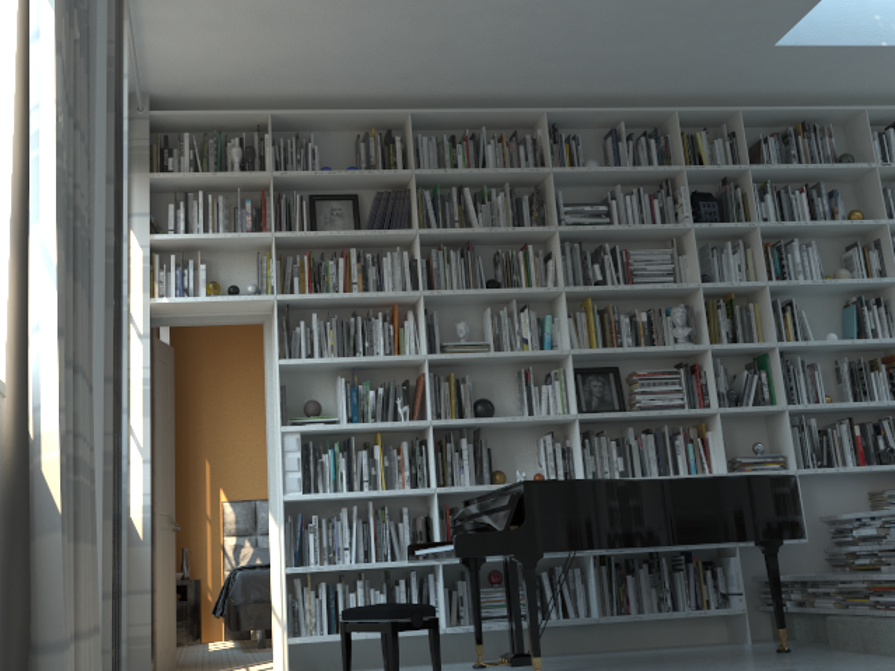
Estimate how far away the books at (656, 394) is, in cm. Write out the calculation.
Edges: (630, 396), (683, 393)
True size ≈ 31.6 cm
Apparent size = √((683 - 630)² + (396 - 393)²) = 53 px
Focal length ≈ 1240 px
Depth = focal length · true size / apparent size = 1240 · 31.6 / 53 = 739.3 cm
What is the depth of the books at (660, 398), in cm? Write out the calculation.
Edges: (629, 399), (684, 398)
True size ≈ 32.8 cm
Apparent size = √((684 - 629)² + (399 - 398)²) = 55 px
Depth = focal length · true size / apparent size = 1240 · 32.8 / 55 = 739.5 cm
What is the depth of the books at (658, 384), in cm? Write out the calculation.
Edges: (628, 384), (681, 383)
True size ≈ 31.7 cm
Apparent size = √((681 - 628)² + (384 - 383)²) = 53 px
Depth = focal length · true size / apparent size = 1240 · 31.7 / 53 = 741.7 cm
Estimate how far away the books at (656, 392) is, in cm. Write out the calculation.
Edges: (629, 392), (683, 392)
True size ≈ 31.8 cm
Apparent size = 683 - 629 = 54 px
Depth = focal length · true size / apparent size = 1240 · 31.8 / 54 = 730.2 cm
